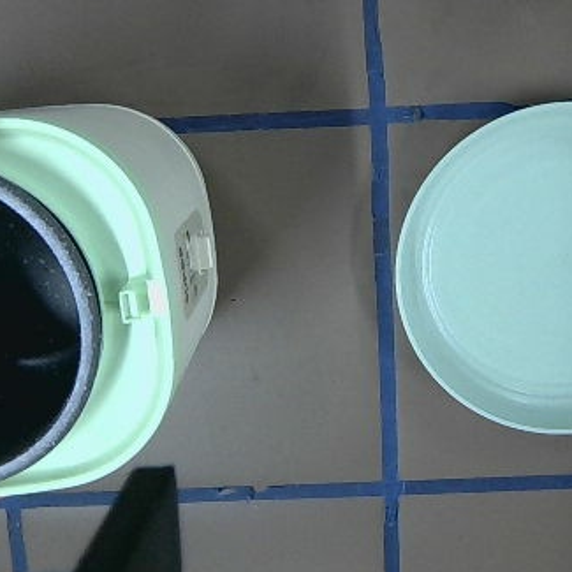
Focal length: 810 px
Where is the small latch button at (194,261) left-right relative to the gripper fingers, and how far?
9.4 centimetres left
Work out how far the small latch button at (194,261) is from the camera's viewpoint.
39.7 centimetres
